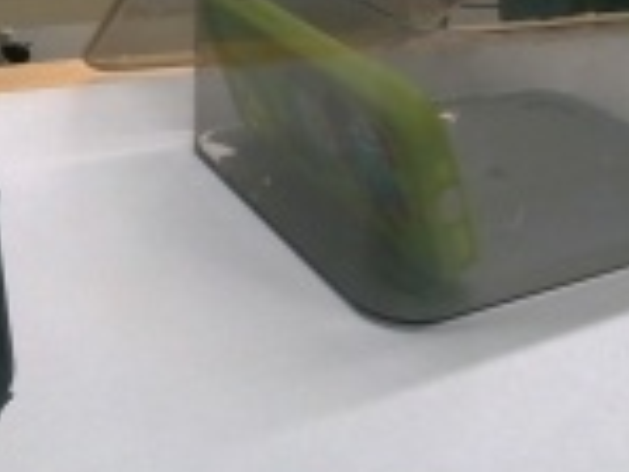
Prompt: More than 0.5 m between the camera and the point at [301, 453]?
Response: no

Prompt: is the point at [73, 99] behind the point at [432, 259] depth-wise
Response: yes

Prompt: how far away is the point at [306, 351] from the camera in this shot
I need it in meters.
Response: roughly 0.278 m

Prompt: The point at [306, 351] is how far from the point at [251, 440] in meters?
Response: roughly 0.041 m

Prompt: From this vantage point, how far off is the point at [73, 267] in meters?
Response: roughly 0.310 m

